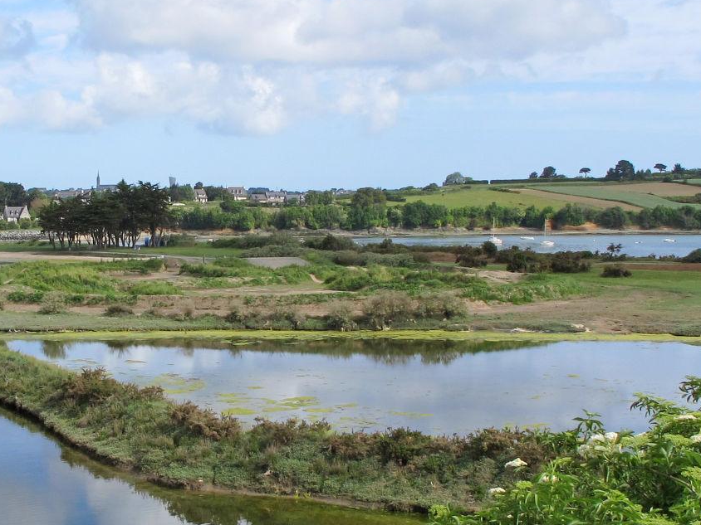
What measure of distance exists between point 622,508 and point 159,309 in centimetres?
5466

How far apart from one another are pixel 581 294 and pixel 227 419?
134ft

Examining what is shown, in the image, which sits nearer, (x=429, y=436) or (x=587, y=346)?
(x=429, y=436)

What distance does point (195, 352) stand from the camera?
44971 millimetres

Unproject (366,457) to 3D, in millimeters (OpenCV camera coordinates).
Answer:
(328, 4619, 25395)

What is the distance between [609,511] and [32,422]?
28.3m

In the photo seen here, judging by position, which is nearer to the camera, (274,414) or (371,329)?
(274,414)

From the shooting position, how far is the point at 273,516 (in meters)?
23.3

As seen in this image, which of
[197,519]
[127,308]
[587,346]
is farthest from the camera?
[127,308]

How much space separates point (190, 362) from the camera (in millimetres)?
41506

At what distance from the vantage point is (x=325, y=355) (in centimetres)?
4452

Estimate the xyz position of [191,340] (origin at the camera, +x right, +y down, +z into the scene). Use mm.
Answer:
(-7379, 3650, 48844)

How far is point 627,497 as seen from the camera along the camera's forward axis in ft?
24.5

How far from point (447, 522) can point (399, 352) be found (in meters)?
37.1

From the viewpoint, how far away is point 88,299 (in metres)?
61.9

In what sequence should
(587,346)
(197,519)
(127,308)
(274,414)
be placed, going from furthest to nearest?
(127,308) > (587,346) > (274,414) > (197,519)

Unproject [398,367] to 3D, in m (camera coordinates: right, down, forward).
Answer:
(1.71, 4.01, 41.18)

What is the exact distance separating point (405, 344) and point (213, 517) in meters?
25.5

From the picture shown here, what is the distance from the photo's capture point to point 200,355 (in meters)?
43.8

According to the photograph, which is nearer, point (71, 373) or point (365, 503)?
point (365, 503)

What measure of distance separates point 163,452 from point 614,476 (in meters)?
19.9

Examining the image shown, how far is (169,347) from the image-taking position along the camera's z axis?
46.6 meters

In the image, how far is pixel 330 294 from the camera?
2525 inches
